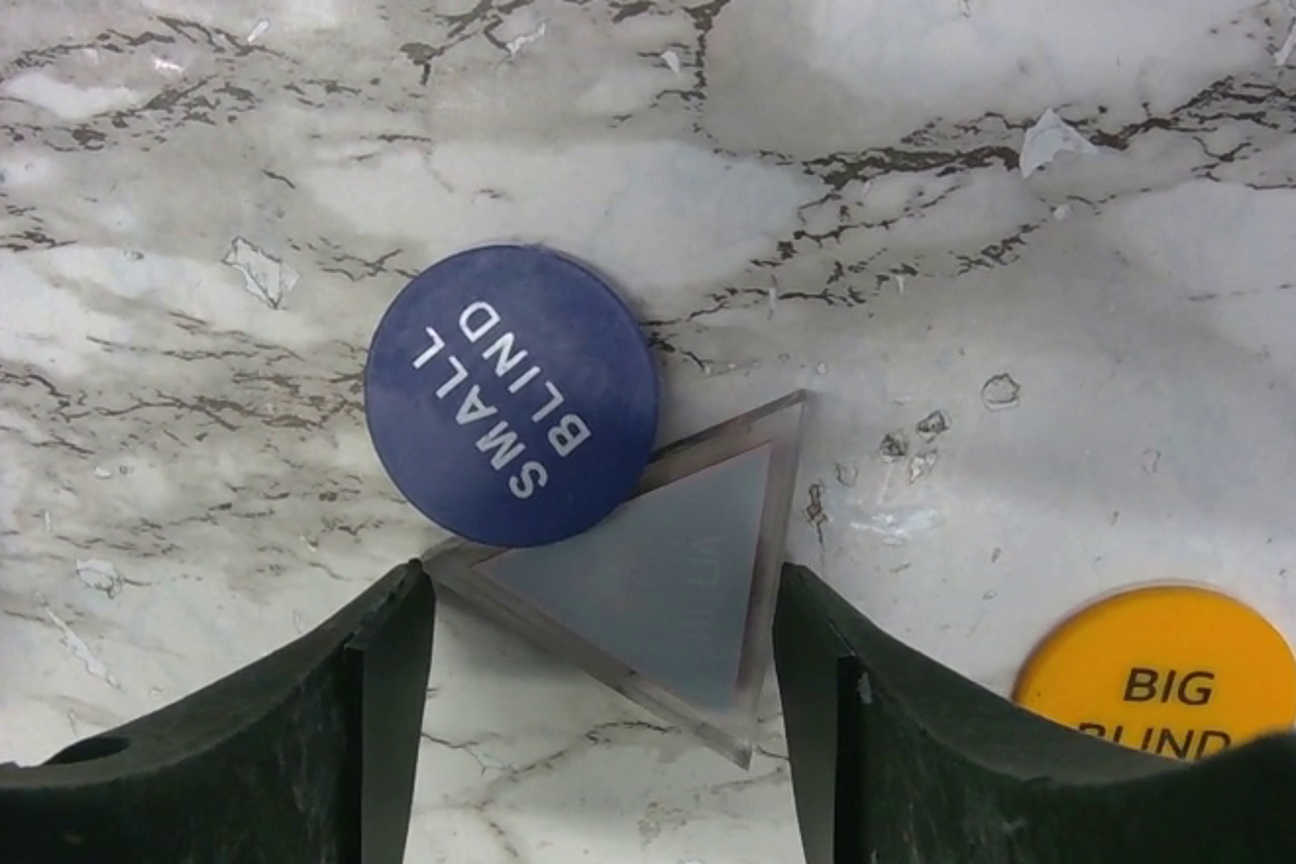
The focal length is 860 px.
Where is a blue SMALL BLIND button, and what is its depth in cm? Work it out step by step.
Position in the image: (511, 381)
Edges: (511, 246), (511, 546)
Size in the image = 546 − 246 = 300 px
True size ≈ 4.8 cm
Distance from the camera = focal length × true size ÷ size in the image = 860 × 4.8 ÷ 300 = 13.8 cm
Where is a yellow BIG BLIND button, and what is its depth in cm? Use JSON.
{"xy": [1165, 672], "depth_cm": 15.0}
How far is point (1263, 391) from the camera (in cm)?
13.5
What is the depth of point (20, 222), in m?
0.136
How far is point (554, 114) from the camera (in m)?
0.126
